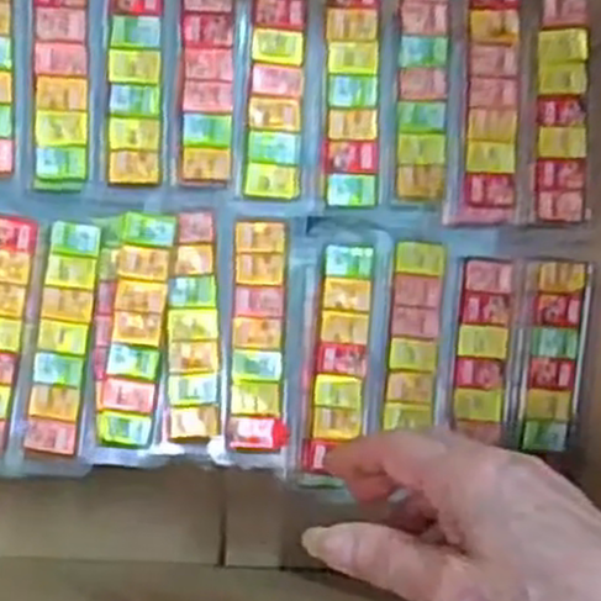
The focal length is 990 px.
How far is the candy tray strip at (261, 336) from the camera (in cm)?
52.1
